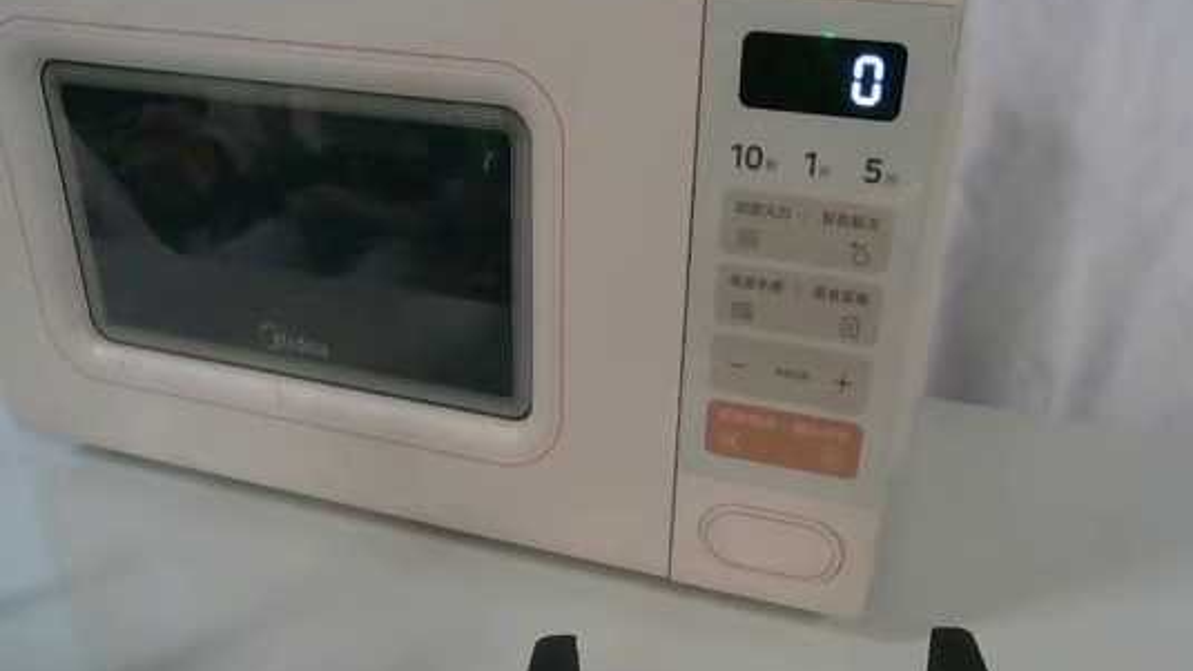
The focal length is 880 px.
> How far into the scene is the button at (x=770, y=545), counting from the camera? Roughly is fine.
~35 cm
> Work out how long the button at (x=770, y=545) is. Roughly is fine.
~6 cm
